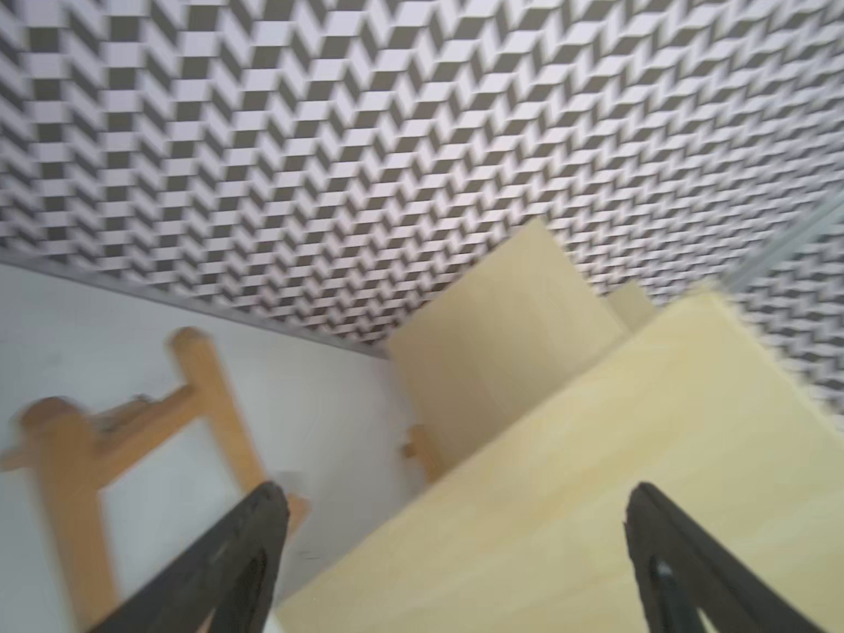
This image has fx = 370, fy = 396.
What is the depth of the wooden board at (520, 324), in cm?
53.0
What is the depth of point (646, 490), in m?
0.086
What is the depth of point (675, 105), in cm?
45.6
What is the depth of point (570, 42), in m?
0.380
